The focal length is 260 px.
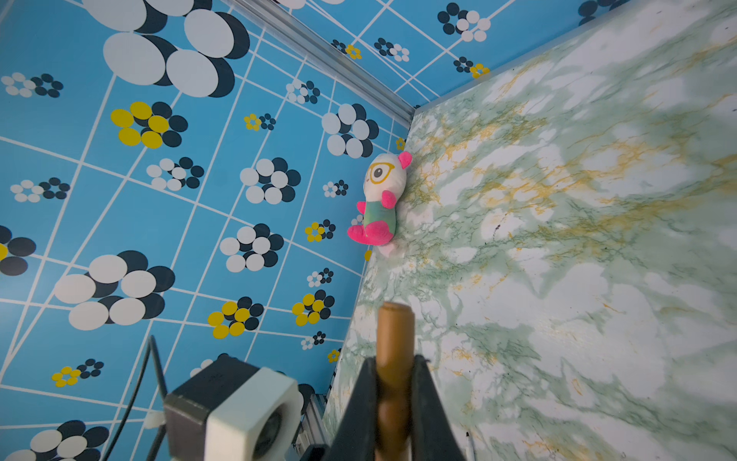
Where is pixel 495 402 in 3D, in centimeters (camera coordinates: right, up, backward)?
(11.6, -18.3, -28.1)

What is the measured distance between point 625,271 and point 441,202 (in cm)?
27.0

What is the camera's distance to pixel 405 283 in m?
0.470

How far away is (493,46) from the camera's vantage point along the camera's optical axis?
440mm

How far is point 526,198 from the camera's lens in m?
0.324

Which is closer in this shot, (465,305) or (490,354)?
(490,354)

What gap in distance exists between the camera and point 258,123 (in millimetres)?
541

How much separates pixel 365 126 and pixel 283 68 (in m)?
0.216

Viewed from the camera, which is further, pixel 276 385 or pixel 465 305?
pixel 465 305

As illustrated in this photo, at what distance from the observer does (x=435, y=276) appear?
1.360 feet

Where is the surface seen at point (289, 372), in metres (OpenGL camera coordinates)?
(-0.239, -0.332, -0.613)

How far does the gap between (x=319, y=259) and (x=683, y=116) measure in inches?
24.11

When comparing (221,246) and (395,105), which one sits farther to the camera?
(395,105)

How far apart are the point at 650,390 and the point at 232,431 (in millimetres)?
276

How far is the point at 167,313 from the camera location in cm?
49.0

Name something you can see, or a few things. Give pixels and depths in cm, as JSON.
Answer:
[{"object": "brown pen cap", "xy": [394, 331], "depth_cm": 7.8}]

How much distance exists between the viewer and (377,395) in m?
0.081

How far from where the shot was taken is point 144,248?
1.523 ft
